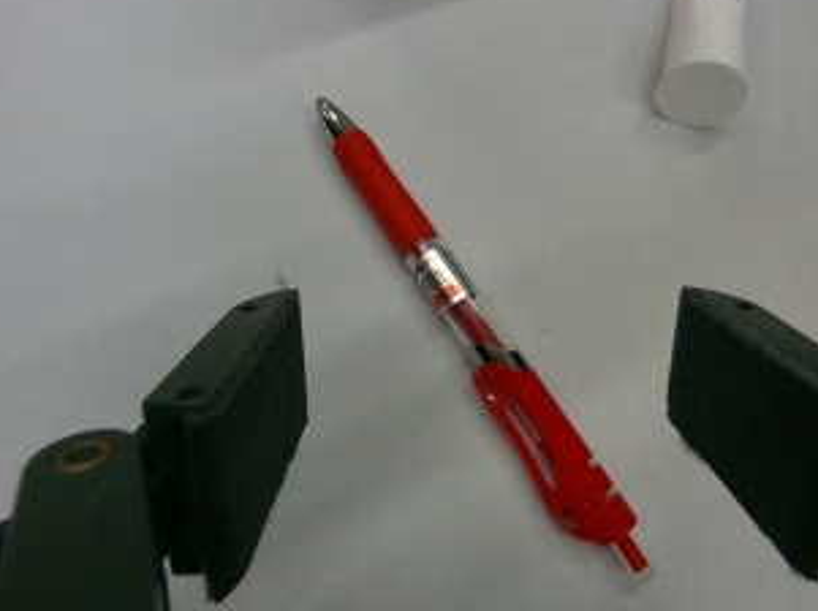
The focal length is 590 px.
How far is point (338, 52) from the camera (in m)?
0.187
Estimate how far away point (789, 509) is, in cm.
7.6
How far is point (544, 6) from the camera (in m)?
0.209
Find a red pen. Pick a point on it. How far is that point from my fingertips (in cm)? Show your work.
Where the fingertips would meet: at (493, 324), depth: about 11.4 cm
Red pen: at (479, 329), depth: about 15.0 cm
Forward = object depth - fingertip depth = 15.0 - 11.4 = 3.6 cm
Right of the fingertips: about 0.0 cm
Down from the fingertips: about 0.4 cm
Straight-line distance = sqrt(forward^2 + right^2 + down^2) = sqrt(3.6^2 + 0.0^2 + 0.4^2) = 3.6 cm
